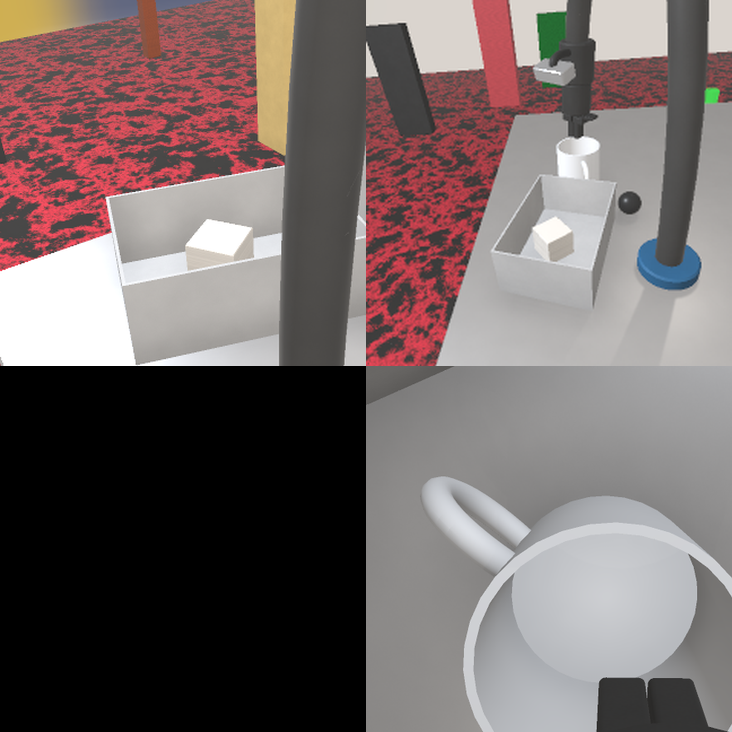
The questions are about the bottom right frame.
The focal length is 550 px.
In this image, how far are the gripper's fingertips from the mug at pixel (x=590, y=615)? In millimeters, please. about 101mm
